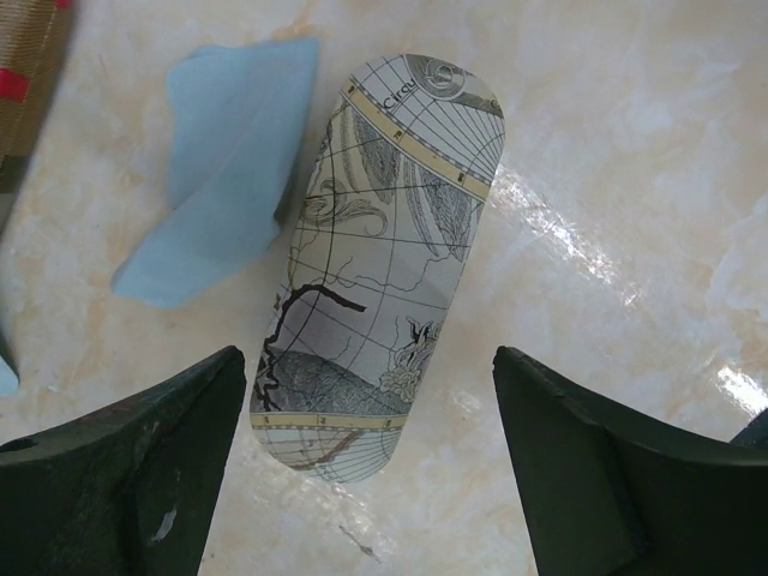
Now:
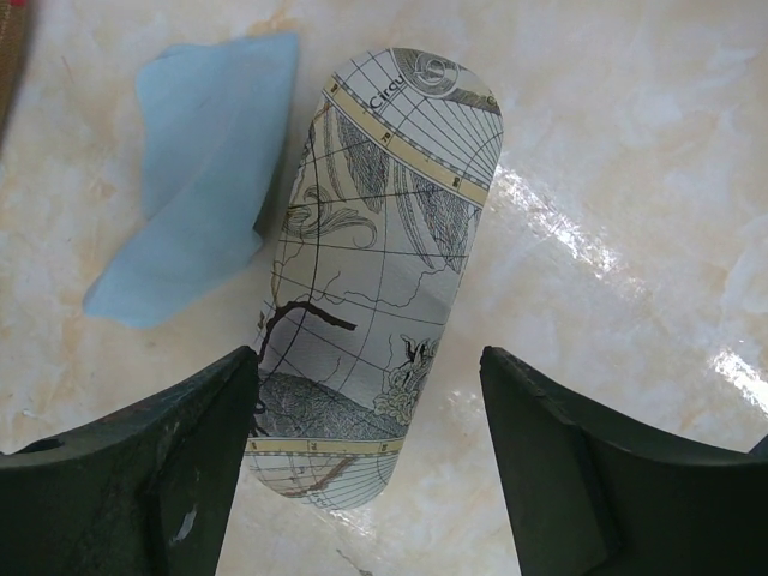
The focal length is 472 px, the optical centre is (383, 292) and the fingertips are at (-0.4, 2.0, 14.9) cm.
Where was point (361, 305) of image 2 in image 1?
[370, 288]
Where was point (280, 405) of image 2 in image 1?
[292, 381]
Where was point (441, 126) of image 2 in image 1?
[448, 126]
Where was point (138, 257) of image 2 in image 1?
[163, 242]
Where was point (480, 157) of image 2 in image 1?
[483, 156]
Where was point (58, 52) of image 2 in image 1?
[95, 51]
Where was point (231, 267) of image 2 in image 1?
[250, 252]
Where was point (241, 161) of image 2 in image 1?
[264, 154]
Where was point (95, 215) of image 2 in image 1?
[123, 202]
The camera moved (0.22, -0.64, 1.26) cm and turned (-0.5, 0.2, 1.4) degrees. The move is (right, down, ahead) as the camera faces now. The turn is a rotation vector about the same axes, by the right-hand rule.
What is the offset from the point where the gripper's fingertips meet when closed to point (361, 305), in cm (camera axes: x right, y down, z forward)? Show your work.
In image 1: (370, 288)
Lens distortion: small
Corrected for the turn = (370, 288) rotated by (0.5, -0.2, -1.4) degrees = (368, 284)
Parallax in y = 284 − 305 = -21 px
Pixels from centre = 284 − 292 = -8 px
Depth = (focal length × move down − pixels from centre × move ahead) ÷ parallax = (472 × (-0.64) − (-8) × 1.26) ÷ (-21) = (-302.08 − (-10.08)) ÷ (-21) = -292 ÷ (-21) = 13.9 cm
Right of the camera = (x − centre x) × depth ÷ focal length = (361 − 383) × 13.9 ÷ 472 = -0.6 cm
Down from the camera = (y − centre y) × depth ÷ focal length = (305 − 292) × 13.9 ÷ 472 = 0.4 cm
Offset = (right, down, depth) − fingertips = (-0.6, 0.4, 13.9) − (-0.4, 2.0, 14.9) = (-0.2, -1.6, -1.0) cm
Between the fingers? no
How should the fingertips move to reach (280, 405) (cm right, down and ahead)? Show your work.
In image 1: (292, 381)
Lens distortion: small
Corrected for the turn = (292, 381) rotated by (0.5, -0.2, -1.4) degrees = (293, 379)
Parallax in y = 379 − 405 = -26 px
Pixels from centre = 379 − 292 = 87 px
Depth = (focal length × move down − pixels from centre × move ahead) ÷ parallax = (472 × (-0.64) − 87 × 1.26) ÷ (-26) = (-302.08 − 109.62) ÷ (-26) = -411.7 ÷ (-26) = 15.8 cm
Right of the camera = (x − centre x) × depth ÷ focal length = (280 − 383) × 15.8 ÷ 472 = -3.4 cm
Down from the camera = (y − centre y) × depth ÷ focal length = (405 − 292) × 15.8 ÷ 472 = 3.8 cm
Offset = (right, down, depth) − fingertips = (-3.4, 3.8, 15.8) − (-0.4, 2.0, 14.9) = (-3.0, 1.8, 0.9) cm
Between the fingers? no
